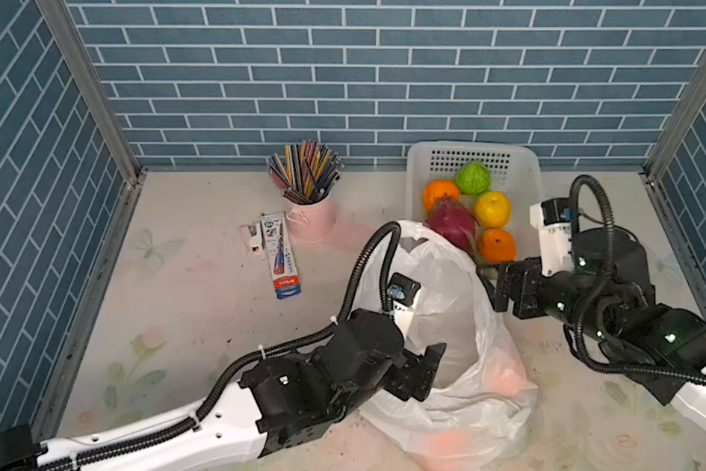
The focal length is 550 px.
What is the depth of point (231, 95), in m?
1.117
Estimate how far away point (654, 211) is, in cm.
117.9
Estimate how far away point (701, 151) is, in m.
1.112
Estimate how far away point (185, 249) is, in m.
1.098
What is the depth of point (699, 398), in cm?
48.5
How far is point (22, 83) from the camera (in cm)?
89.1
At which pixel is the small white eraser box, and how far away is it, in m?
(252, 240), 1.080 m
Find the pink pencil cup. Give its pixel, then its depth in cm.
(312, 222), 105.0 cm
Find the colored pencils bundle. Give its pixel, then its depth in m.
(304, 172), 1.055 m
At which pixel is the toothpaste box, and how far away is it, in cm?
(279, 249), 107.9 cm
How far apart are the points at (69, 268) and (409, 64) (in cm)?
74.6
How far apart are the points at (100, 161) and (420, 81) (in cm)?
68.5
